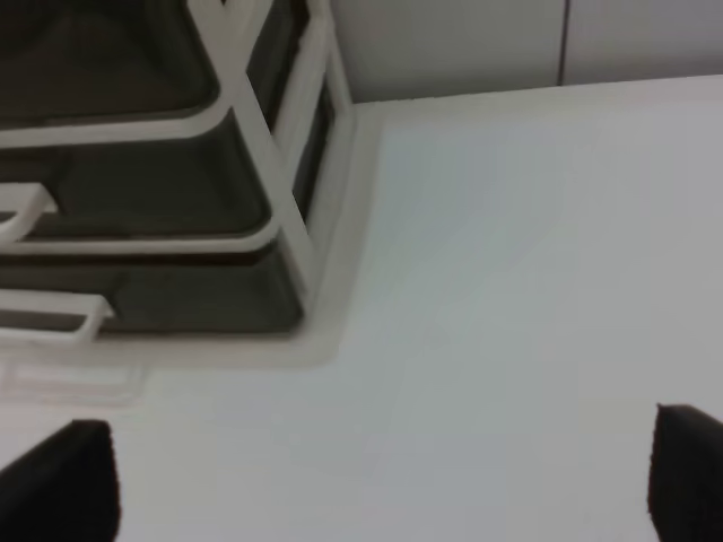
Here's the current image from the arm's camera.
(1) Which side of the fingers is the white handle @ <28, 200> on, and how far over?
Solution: left by 0.172 m
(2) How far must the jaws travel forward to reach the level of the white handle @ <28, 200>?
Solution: 0.259 m
